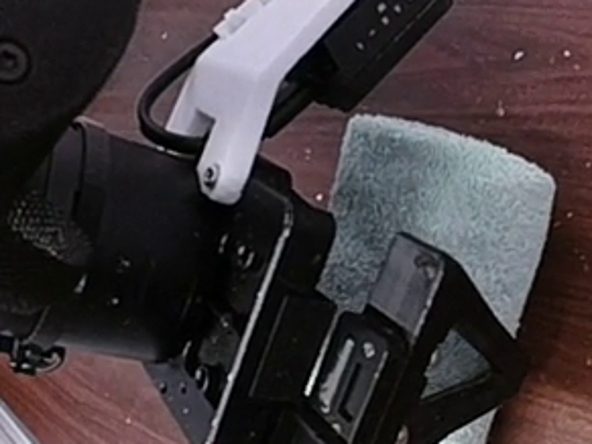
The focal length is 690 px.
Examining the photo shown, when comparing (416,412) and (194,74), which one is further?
(194,74)

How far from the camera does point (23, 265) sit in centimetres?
13.3

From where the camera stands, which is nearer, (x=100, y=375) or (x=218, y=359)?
(x=218, y=359)

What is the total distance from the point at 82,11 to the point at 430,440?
0.455 ft

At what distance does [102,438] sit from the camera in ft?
1.240

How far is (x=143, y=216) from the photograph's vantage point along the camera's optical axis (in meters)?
0.159

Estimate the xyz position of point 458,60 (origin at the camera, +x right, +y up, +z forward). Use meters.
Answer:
(0.069, 0.069, 0.284)

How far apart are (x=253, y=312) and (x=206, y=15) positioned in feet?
1.089

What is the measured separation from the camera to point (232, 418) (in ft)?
0.507

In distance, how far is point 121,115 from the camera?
47.5 cm

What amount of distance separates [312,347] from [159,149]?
6.6 centimetres

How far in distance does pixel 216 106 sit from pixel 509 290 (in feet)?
0.353

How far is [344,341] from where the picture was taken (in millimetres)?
157

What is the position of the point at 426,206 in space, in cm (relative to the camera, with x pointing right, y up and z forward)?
(4.1, 0.5, 21.8)

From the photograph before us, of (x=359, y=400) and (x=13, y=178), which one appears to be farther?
(x=359, y=400)

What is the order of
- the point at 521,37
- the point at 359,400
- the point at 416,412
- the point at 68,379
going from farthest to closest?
the point at 68,379, the point at 521,37, the point at 416,412, the point at 359,400

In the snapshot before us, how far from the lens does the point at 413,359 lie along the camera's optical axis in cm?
15.0

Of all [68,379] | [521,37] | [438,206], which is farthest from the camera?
[68,379]

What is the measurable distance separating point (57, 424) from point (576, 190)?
0.346 m

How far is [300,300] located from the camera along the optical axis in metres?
0.153

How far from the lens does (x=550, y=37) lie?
25.5 cm

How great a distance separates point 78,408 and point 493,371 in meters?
0.294

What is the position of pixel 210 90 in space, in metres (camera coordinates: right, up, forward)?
(-0.023, 0.035, 0.183)
